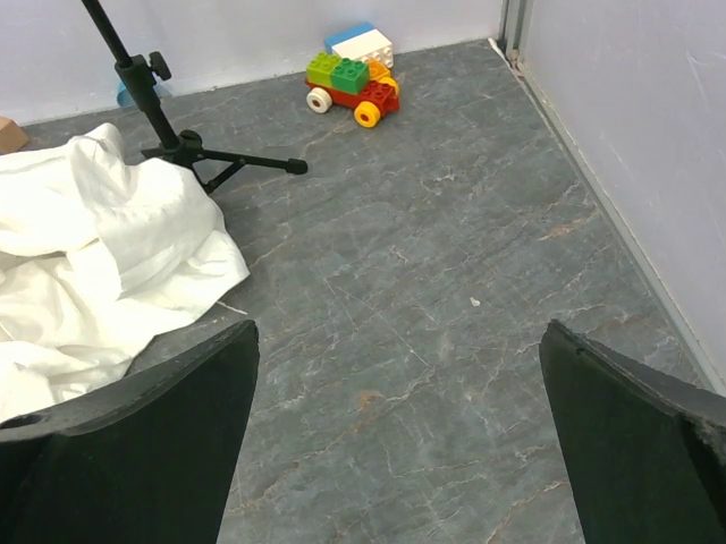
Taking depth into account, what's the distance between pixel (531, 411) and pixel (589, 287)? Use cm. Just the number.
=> 12.8
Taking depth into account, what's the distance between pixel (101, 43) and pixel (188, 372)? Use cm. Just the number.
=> 61.9
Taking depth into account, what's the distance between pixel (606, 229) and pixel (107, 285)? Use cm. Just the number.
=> 44.2
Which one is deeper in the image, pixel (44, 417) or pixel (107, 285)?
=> pixel (107, 285)
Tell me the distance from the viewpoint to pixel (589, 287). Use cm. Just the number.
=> 41.6
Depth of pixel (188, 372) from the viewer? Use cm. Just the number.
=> 10.4
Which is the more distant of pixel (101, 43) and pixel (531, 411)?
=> pixel (101, 43)
